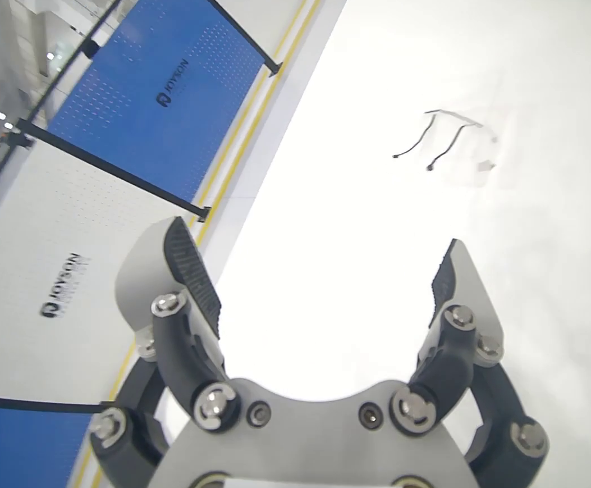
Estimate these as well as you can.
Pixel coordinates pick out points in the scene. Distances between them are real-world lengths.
1. Any idea how far the point at (187, 287) is from the point at (174, 180)?
Going straight from the point at (187, 287) to the point at (174, 180) covers 81.5 in.
2. Out of the point at (187, 287) and the point at (68, 443), which is closer in?
For the point at (187, 287) versus the point at (68, 443), closer to the camera is the point at (187, 287).
3. How much is the distance from the point at (68, 443) to the point at (412, 162)?
A string stretched from the point at (68, 443) to the point at (412, 162) would measure 95.4 in.
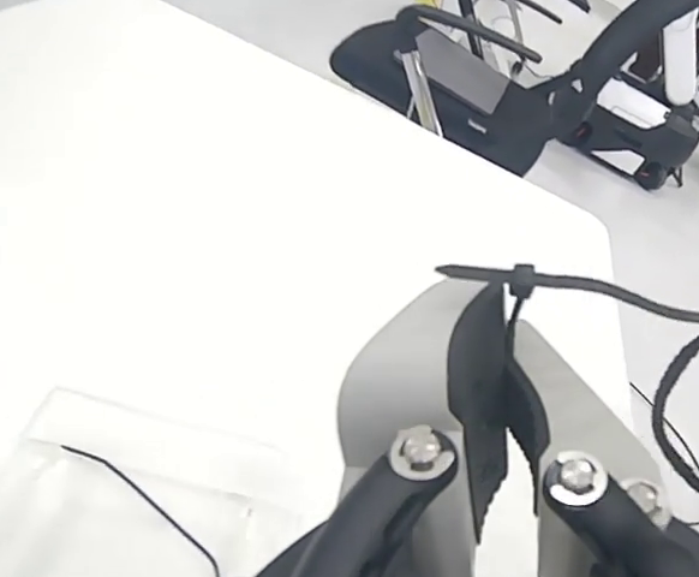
4. Any idea how far the point at (191, 339) is from the point at (45, 348)?
Going straight from the point at (191, 339) to the point at (45, 348) covers 2.8 in.
5. Out of the point at (585, 350) and the point at (633, 99), which is closer in?
For the point at (585, 350) versus the point at (633, 99), closer to the camera is the point at (585, 350).
6. How much is the distance from the point at (381, 4) to the point at (585, 350)?
A string stretched from the point at (381, 4) to the point at (585, 350) would measure 120.7 in.
